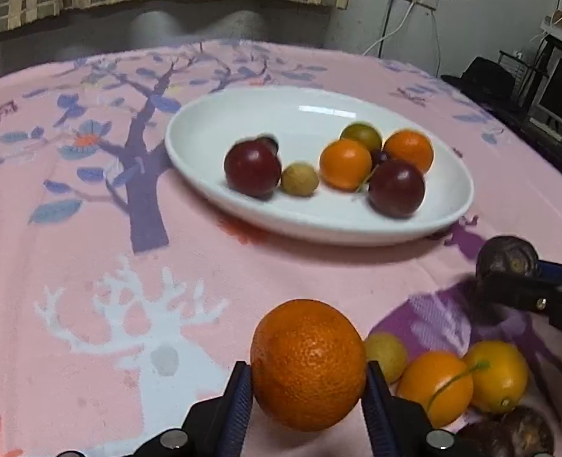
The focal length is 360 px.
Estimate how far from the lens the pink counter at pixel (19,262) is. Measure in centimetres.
About 18.2 cm.
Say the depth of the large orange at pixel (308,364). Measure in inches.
Close to 4.0 in.
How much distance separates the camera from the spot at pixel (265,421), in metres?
Close to 0.138 m.
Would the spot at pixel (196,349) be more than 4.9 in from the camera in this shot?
Yes
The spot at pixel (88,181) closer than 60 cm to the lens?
Yes
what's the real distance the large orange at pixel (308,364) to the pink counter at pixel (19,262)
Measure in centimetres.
Straight line: 19.3 cm.
